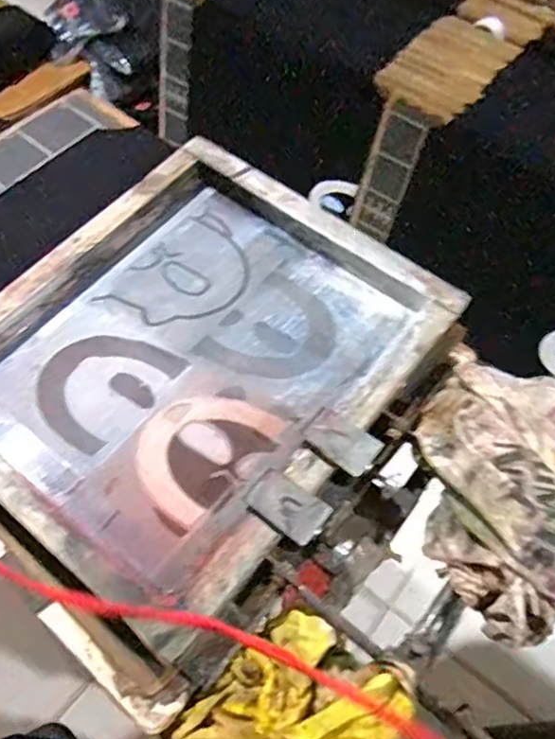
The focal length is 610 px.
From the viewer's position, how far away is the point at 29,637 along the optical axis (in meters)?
1.235

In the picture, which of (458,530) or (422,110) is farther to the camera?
(422,110)

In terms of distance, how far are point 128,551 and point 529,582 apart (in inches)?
16.50

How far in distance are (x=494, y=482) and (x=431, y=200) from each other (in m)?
1.059

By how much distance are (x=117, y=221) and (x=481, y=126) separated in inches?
37.33

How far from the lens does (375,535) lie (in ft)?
2.360

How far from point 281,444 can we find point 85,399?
25.1 cm

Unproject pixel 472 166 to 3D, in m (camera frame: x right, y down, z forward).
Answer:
(0.448, -0.471, 1.494)

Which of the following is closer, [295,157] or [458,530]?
[458,530]

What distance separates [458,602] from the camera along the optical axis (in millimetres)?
638

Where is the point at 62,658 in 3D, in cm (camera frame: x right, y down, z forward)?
(-45.1, 60.4, 121.9)

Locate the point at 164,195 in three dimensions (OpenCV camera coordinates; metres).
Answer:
(-0.169, -0.255, 0.902)

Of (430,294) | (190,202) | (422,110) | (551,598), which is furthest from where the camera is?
(422,110)

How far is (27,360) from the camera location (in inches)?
30.56

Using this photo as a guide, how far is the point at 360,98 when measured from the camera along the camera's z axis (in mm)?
1971

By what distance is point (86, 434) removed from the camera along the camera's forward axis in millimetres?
727

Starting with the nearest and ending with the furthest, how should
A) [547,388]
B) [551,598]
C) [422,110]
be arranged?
[551,598] < [547,388] < [422,110]

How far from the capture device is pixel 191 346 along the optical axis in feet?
2.657

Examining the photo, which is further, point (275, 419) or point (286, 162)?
point (286, 162)

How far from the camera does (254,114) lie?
1918mm

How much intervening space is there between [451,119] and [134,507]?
1152mm

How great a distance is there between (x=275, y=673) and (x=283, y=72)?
1.736m

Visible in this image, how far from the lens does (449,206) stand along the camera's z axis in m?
1.554
